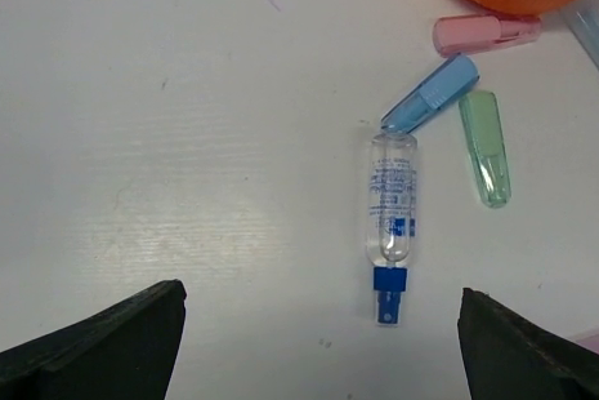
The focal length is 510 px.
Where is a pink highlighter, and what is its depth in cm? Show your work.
Location: (483, 32)
Edges: (485, 16), (489, 50)
Span in the image = √((489 - 485)² + (50 - 16)²) = 34 px
Physical span ≈ 2.5 cm
Depth = focal length · physical span / span in the image = 510 · 2.5 / 34 = 37.5 cm
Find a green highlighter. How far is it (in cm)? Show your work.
Location: (483, 150)
Edges: (475, 91), (498, 206)
Span in the image = √((498 - 475)² + (206 - 91)²) = 117 px
Physical span ≈ 8.5 cm
Depth = focal length · physical span / span in the image = 510 · 8.5 / 117 = 37.1 cm
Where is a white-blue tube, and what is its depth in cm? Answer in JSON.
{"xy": [390, 203], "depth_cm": 33.6}
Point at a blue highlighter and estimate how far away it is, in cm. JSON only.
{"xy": [429, 96], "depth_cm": 36.2}
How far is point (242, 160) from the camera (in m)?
0.353
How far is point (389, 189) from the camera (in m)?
0.336
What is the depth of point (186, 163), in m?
0.348
